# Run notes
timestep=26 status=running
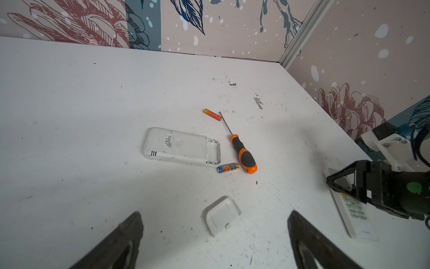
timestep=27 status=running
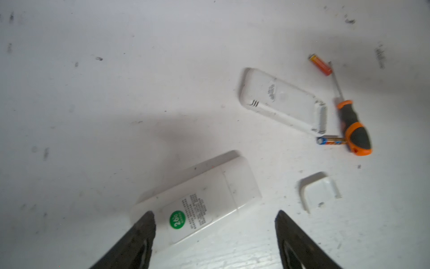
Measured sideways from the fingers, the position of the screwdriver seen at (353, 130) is 20.5 cm right.
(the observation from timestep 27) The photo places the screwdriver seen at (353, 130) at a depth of 22.0 cm.
